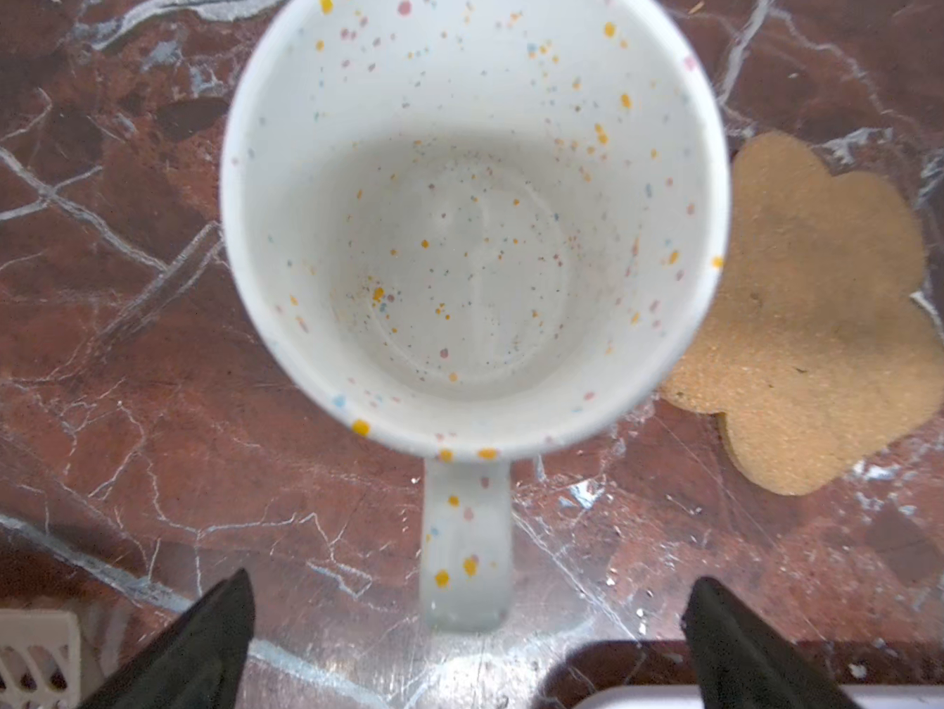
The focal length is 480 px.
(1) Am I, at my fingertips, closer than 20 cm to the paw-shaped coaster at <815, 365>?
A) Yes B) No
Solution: A) Yes
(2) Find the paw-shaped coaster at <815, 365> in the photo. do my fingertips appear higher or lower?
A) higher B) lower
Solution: B) lower
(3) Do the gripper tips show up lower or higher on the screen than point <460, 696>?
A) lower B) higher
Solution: B) higher
